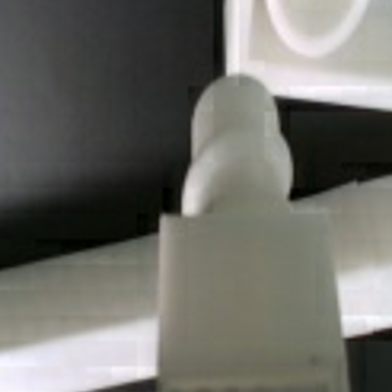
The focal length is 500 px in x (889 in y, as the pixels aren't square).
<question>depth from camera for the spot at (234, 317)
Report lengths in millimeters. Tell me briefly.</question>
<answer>It's 78 mm away.</answer>
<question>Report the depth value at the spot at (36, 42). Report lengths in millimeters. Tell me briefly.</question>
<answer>Roughly 195 mm from the viewpoint.</answer>
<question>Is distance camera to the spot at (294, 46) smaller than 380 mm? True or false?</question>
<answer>True</answer>
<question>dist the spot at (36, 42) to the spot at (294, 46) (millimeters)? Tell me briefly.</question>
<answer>Approximately 99 mm.</answer>
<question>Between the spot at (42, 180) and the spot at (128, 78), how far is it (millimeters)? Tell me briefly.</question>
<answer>That's roughly 49 mm.</answer>
